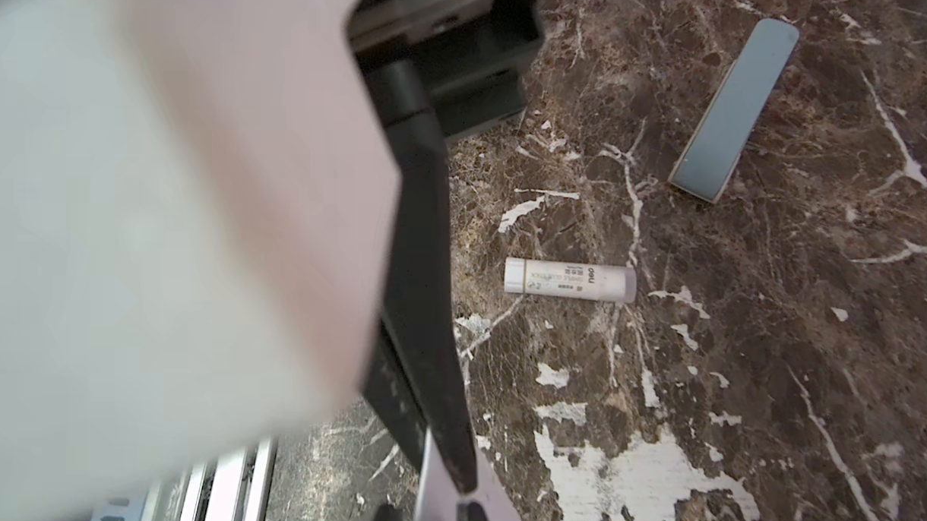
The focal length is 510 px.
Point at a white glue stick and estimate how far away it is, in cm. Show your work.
Pixel: (569, 282)
Edge pixels: (503, 273), (636, 286)
Span in the image = √((636 - 503)² + (286 - 273)²) = 134 px
Physical span ≈ 9.8 cm
Distance from the camera = focal length × physical span / span in the image = 510 × 9.8 / 134 = 37.3 cm
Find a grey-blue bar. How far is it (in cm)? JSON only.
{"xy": [736, 110], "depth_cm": 39.8}
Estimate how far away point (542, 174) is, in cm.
45.9
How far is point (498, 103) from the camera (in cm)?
13.5
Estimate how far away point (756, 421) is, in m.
0.347
